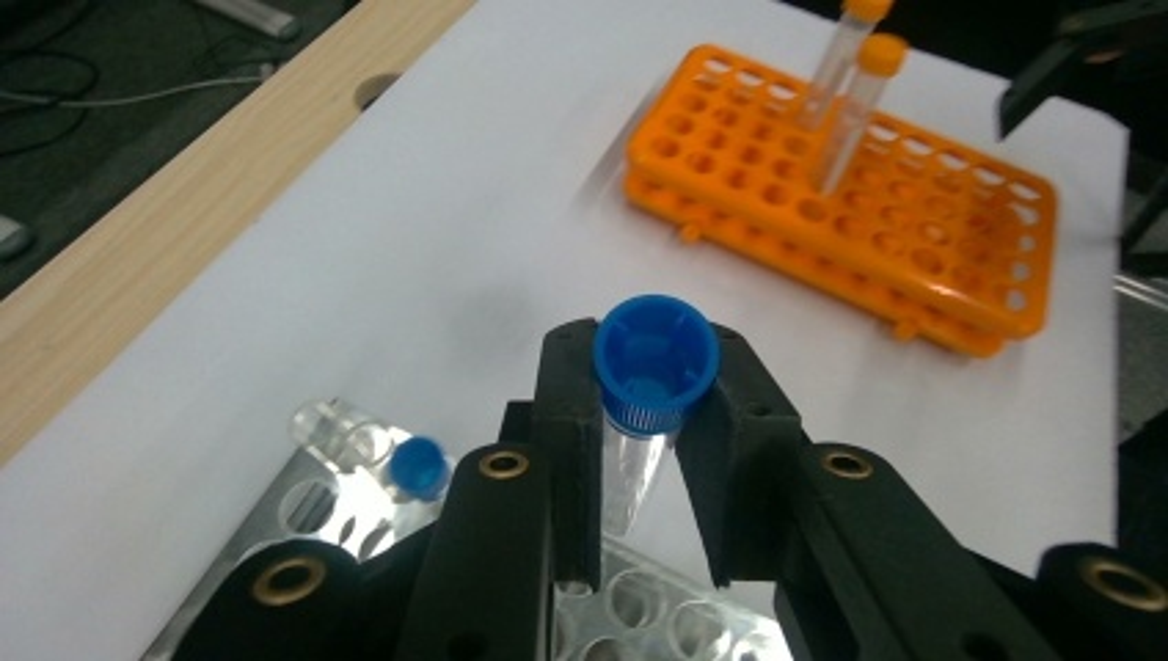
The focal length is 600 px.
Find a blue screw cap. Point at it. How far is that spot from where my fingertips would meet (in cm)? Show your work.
Where the fingertips would meet: at (638, 365), depth: about 11.2 cm
Blue screw cap: at (654, 348), depth: about 10.1 cm
Forward = object depth - fingertip depth = 10.1 - 11.2 = -1.1 cm
Right of the fingertips: about 0.2 cm
Down from the fingertips: about -0.3 cm
Total distance = sqrt(forward^2 + right^2 + down^2) = sqrt((-1.1)^2 + 0.2^2 + (-0.3)^2) = 1.2 cm
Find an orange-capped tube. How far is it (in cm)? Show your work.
Position in the image: (882, 53)
Edges: (815, 186), (890, 36)
Apparent size = sqrt((890 - 815)^2 + (186 - 36)^2) = 168 px
Physical size: about 8.2 cm
Depth = focal length * physical size / apparent size = 600 * 8.2 / 168 = 29.3 cm
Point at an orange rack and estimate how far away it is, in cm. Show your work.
Position in the image: (926, 240)
Edges: (645, 121), (1046, 289)
Apparent size = sqrt((1046 - 645)^2 + (289 - 121)^2) = 435 px
Physical size: about 23.9 cm
Depth = focal length * physical size / apparent size = 600 * 23.9 / 435 = 33.0 cm
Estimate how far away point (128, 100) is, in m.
1.277
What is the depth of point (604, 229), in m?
0.373
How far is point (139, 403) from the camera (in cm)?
29.5
